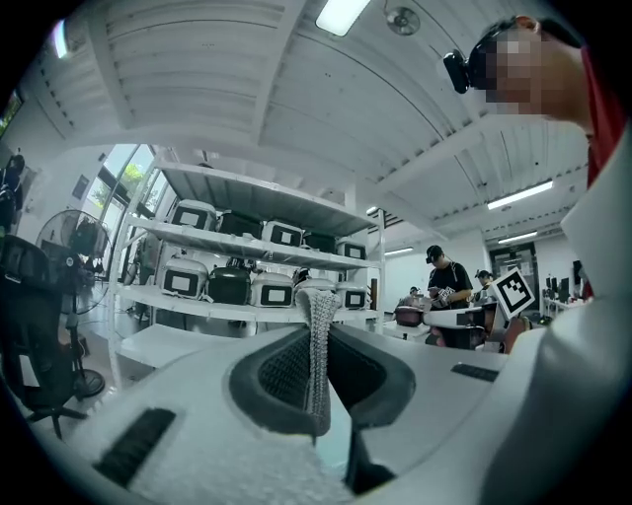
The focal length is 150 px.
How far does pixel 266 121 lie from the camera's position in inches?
53.57

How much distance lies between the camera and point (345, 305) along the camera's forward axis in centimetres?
121.9

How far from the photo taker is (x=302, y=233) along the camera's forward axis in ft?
3.922

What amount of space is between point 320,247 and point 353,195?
1245mm

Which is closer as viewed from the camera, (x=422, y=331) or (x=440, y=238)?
(x=422, y=331)

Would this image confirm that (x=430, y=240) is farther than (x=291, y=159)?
Yes

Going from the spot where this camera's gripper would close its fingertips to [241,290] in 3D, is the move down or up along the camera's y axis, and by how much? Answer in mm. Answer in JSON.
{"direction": "down", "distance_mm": 226}

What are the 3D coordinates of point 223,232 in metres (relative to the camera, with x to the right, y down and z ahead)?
(-0.587, -0.120, 0.858)

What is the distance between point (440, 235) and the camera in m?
3.411

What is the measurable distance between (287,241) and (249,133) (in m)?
1.577

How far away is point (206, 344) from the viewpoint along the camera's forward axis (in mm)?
907

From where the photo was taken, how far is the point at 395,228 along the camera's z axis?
4415 millimetres

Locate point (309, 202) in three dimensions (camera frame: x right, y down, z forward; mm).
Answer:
(-48, -397, 1179)

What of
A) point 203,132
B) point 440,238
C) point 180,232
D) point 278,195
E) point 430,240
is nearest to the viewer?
point 180,232

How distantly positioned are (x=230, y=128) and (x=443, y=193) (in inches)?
141.10

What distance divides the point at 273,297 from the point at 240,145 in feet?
5.747

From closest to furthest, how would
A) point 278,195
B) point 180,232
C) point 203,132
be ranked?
point 180,232 < point 278,195 < point 203,132

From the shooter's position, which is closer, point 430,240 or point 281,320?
point 281,320

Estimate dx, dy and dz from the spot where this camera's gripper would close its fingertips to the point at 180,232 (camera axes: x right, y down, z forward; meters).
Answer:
(-0.773, -0.160, 0.555)

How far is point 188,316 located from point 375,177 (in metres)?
4.345

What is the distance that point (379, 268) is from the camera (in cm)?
128.6

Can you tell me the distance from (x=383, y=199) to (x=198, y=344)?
3.190 m

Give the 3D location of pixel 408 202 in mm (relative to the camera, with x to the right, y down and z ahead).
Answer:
(1903, -995, 2677)

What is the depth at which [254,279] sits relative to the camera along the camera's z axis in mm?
1037

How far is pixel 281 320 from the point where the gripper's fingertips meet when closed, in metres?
0.840

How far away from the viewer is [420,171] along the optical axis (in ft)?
5.336

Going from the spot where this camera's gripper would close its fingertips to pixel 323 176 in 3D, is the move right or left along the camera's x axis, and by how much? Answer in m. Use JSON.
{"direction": "right", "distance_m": 0.107}
